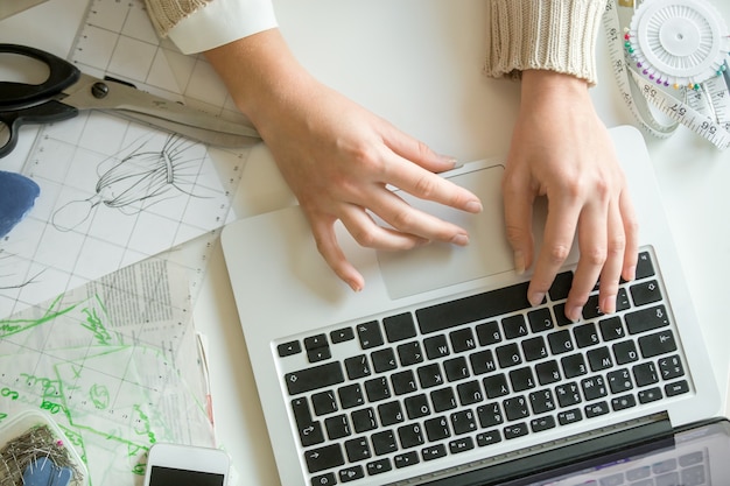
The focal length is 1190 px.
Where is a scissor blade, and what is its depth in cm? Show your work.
Pixel: (156, 113)
Endpoints: (68, 87), (259, 141)
Apparent span = √((259 - 68)² + (141 - 87)²) = 198 px
Physical span ≈ 14.3 cm
Distance from the camera = focal length · physical span / apparent span = 1190 · 14.3 / 198 = 85.9 cm
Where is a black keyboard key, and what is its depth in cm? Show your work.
Pixel: (472, 308)
Endpoints: (419, 323), (526, 294)
Apparent span = √((526 - 419)² + (323 - 294)²) = 111 px
Physical span ≈ 7.9 cm
Distance from the camera = focal length · physical span / apparent span = 1190 · 7.9 / 111 = 84.7 cm
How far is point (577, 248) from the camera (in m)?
0.847
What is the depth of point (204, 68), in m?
0.869
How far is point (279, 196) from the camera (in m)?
0.868
